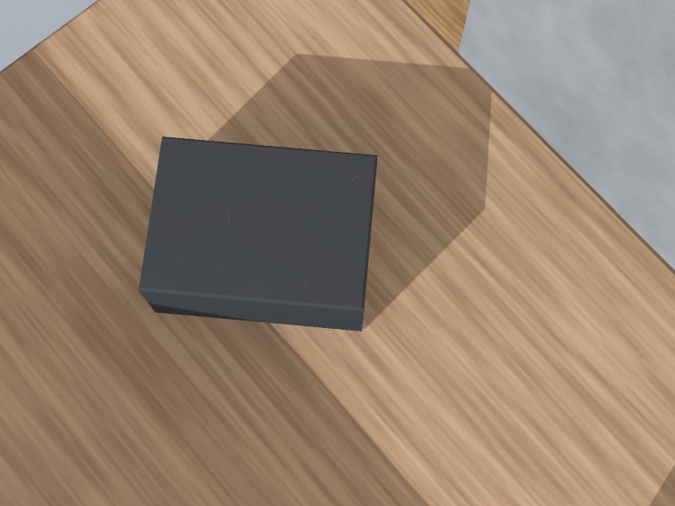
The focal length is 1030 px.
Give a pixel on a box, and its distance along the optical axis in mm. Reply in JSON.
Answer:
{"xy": [260, 234], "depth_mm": 293}

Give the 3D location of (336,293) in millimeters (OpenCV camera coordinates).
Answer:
(0, 11, 288)

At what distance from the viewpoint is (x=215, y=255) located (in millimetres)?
292

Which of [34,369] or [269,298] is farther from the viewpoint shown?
[34,369]

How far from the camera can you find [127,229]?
1.065 feet

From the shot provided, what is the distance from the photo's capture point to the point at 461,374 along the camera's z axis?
311 millimetres

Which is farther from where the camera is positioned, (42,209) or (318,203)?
(42,209)

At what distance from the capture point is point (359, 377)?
31.1cm

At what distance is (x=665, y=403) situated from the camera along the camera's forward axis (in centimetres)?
30.9

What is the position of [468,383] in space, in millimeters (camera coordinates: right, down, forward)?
(40, 39, 311)

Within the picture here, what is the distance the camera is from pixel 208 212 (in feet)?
0.969

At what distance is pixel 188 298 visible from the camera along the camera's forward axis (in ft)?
0.961

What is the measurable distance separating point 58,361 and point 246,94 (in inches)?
4.11

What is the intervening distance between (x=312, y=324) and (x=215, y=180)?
0.173ft

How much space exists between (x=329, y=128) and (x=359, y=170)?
0.040m

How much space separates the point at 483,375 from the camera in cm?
31.1

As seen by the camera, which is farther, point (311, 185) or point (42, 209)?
point (42, 209)

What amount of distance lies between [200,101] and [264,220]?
63 millimetres
